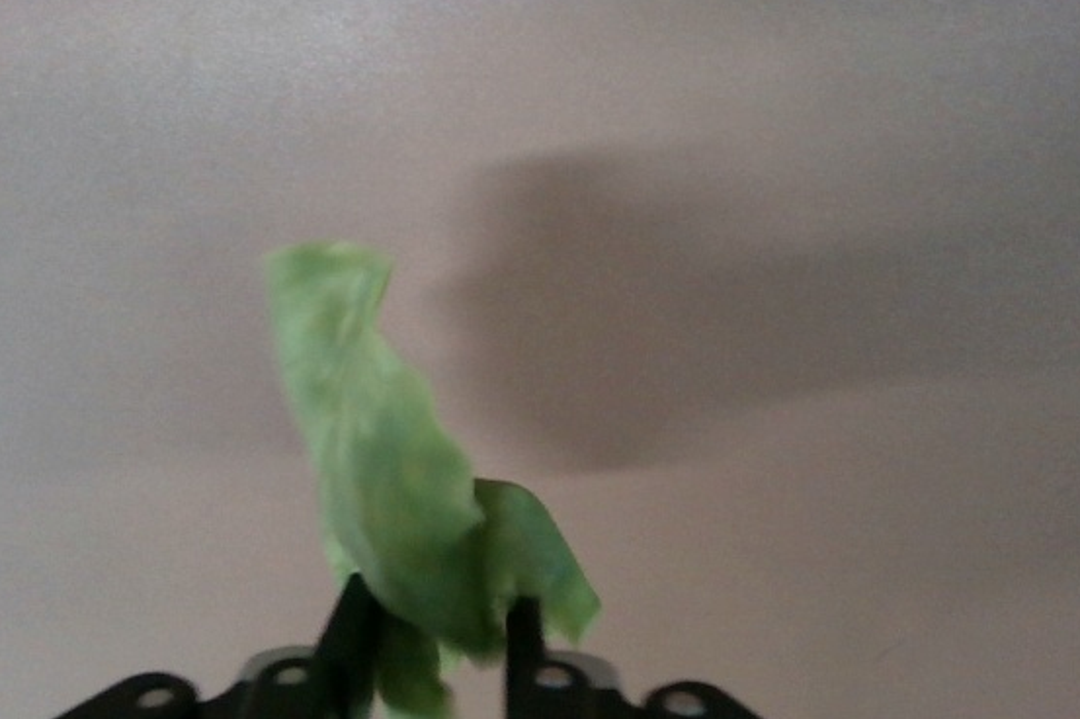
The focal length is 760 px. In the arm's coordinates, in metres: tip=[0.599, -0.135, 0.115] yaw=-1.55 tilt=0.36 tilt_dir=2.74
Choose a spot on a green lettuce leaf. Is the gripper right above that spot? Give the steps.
Green lettuce leaf: at (395, 487)
Going straight down, the gripper lands at: (441, 642)
Offset right in the picture ≈ -0.008 m
Offset up in the picture ≈ 0.037 m
Picture right, in the arm's axes = (cos(yaw), sin(yaw)) = (cos(-1.55), sin(-1.55)) = (0.021, -1.000)
Picture up, in the arm's axes = (-sin(yaw), cos(yaw)) = (1.000, 0.021)
Move = offset right × picture right + offset up × picture up = -0.008 × (0.021, -1.000) + 0.037 × (1.000, 0.021) = (0.037, 0.009) m
New position = tip + move = (0.599, -0.135) + (0.037, 0.009) = (0.636, -0.126) m
Length of the move = √(0.037² + 0.009²) = 0.038 m
Lined up (within 0.02 m)? 0.038 ≥ 0.02, so no
